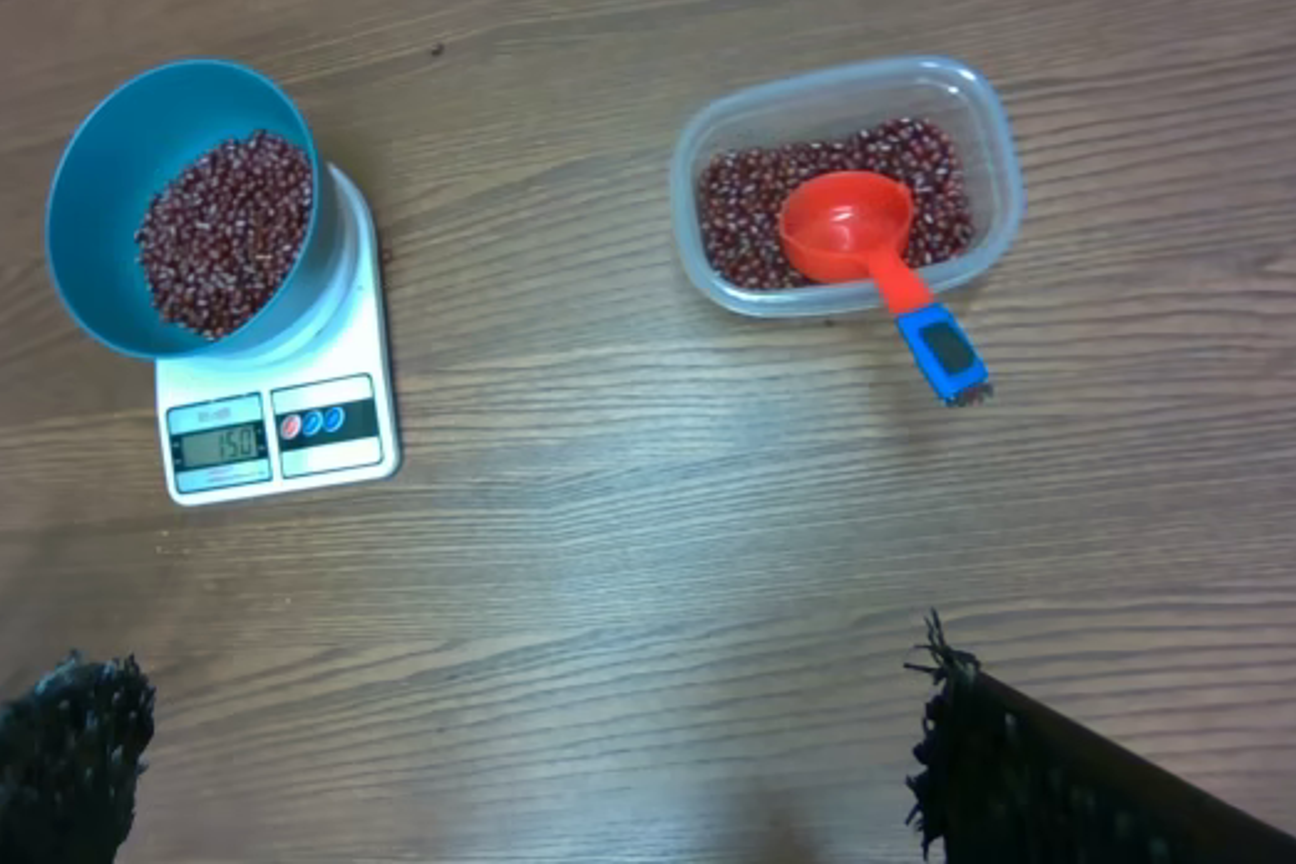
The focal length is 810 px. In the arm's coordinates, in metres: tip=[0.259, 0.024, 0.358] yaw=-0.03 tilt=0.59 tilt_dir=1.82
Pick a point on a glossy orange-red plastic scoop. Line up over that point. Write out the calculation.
Glossy orange-red plastic scoop: pixel (845, 217)
Going straight down, the gripper lands at: (667, 560)
Error right in the image ≈ 0.095 m
Error up in the image ≈ 0.177 m
Image right, in the arm's axes = (cos(yaw), sin(yaw)) = (cos(-0.03), sin(-0.03)) = (1.000, -0.030)
Image up, in the arm's axes = (-sin(yaw), cos(yaw)) = (0.030, 1.000)
Move = error right × image right + error up × image up = 0.095 × (1.000, -0.030) + 0.177 × (0.030, 1.000) = (0.100, 0.174) m
Goal = tip + move = (0.259, 0.024) + (0.100, 0.174) = (0.359, 0.198) m
Length of the move = √(0.100² + 0.174²) = 0.201 m
Lined up before the move (within 0.02 m)? 0.201 ≥ 0.02, so no
